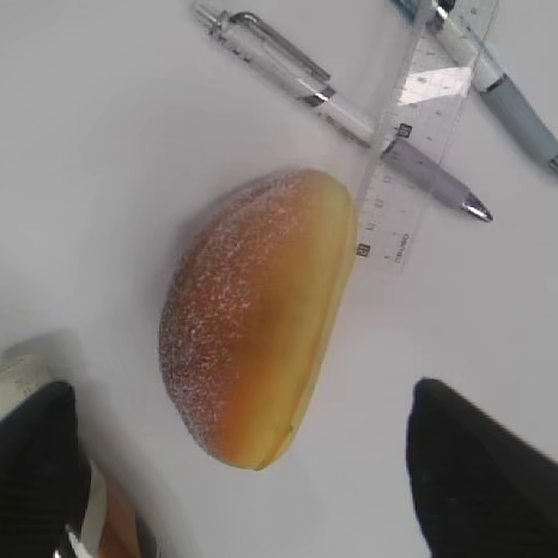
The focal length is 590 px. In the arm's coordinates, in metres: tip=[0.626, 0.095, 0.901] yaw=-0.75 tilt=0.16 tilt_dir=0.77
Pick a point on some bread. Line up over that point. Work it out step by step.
Bread: at (259, 281)
Going straight down, the gripper lands at: (238, 315)
Error right in the image ≈ 0.007 m
Error up in the image ≈ 0.010 m
Image right, in the arm's axes = (cos(yaw), sin(yaw)) = (cos(-0.75), sin(-0.75)) = (0.732, -0.682)
Image up, in the arm's axes = (-sin(yaw), cos(yaw)) = (0.682, 0.732)
Move = error right × image right + error up × image up = 0.007 × (0.732, -0.682) + 0.010 × (0.682, 0.732) = (0.012, 0.003) m
New position = tip + move = (0.626, 0.095) + (0.012, 0.003) = (0.638, 0.098) m
Distance to move = √(0.012² + 0.003²) = 0.012 m
Lined up already (within 0.02 m)? 0.012 < 0.02, so yes
